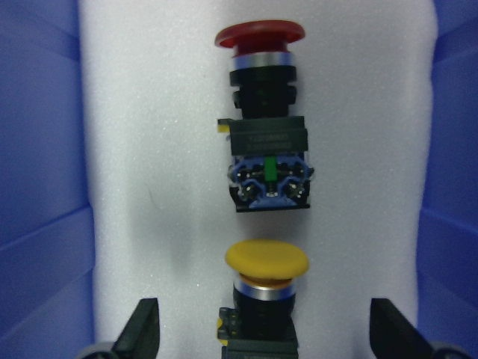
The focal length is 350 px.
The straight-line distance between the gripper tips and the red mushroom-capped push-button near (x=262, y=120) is 3 inches.
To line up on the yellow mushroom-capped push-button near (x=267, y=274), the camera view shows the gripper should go up.
